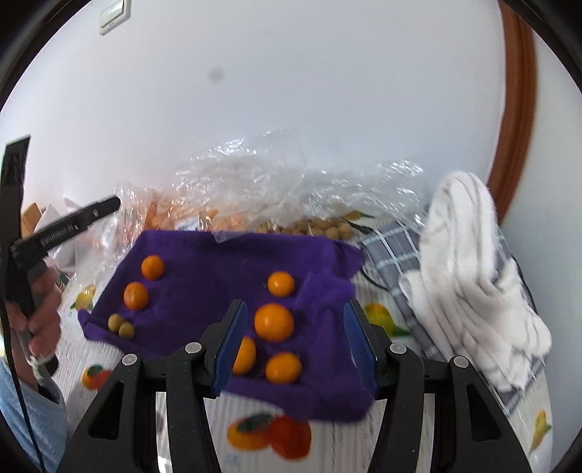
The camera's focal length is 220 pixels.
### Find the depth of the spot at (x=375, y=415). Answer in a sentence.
The distance from the camera to the spot at (x=375, y=415) is 0.169 m.

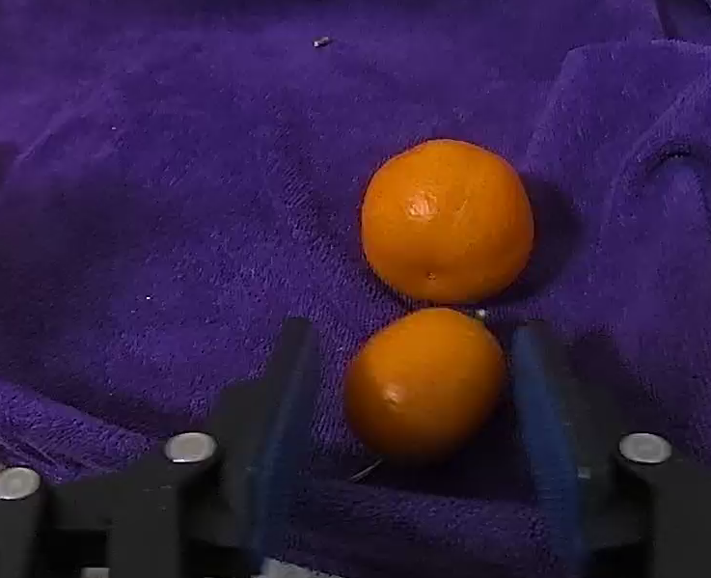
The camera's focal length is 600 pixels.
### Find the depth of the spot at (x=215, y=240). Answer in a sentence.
The distance from the camera to the spot at (x=215, y=240) is 0.180 m.

